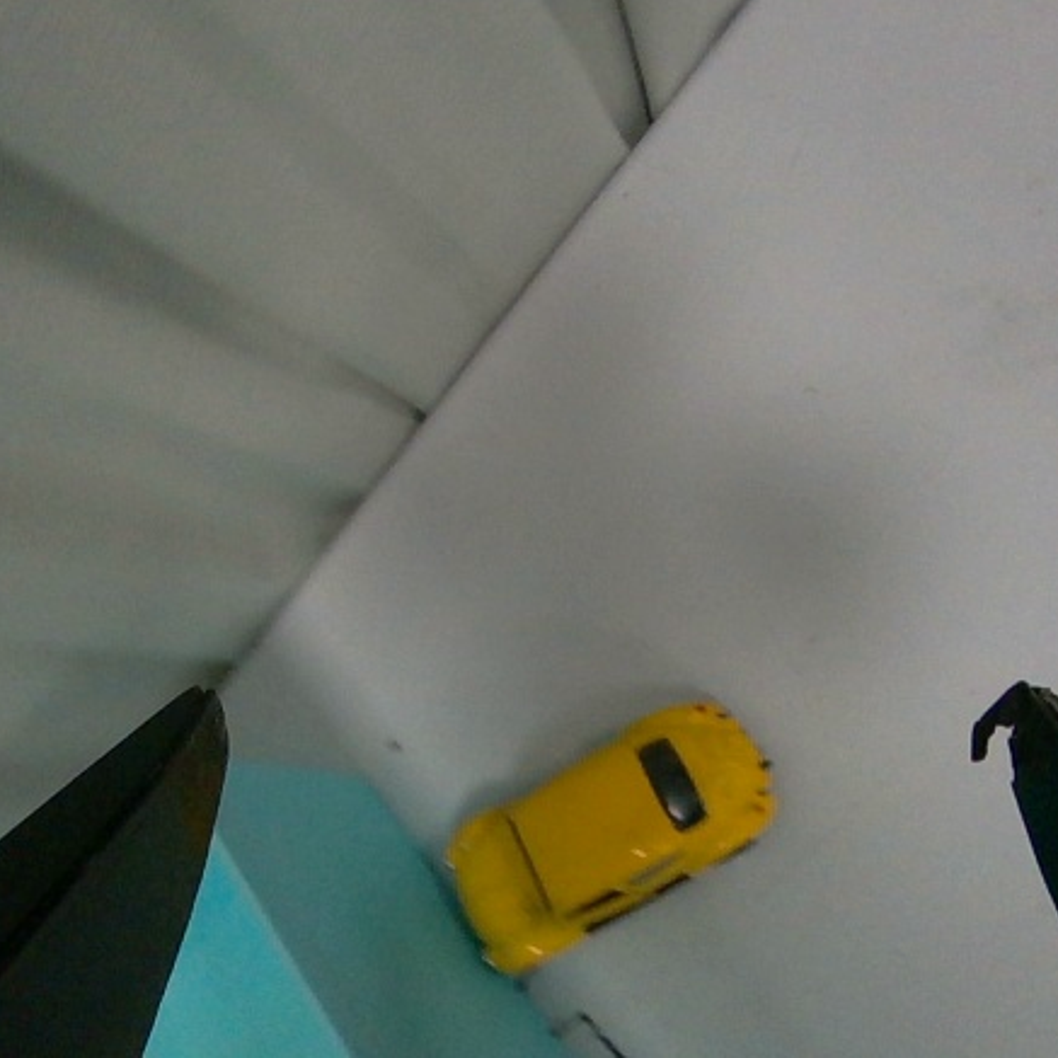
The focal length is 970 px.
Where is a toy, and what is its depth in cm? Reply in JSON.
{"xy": [616, 836], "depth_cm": 26.8}
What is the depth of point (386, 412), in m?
0.37
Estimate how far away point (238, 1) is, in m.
0.20
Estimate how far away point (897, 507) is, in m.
0.30
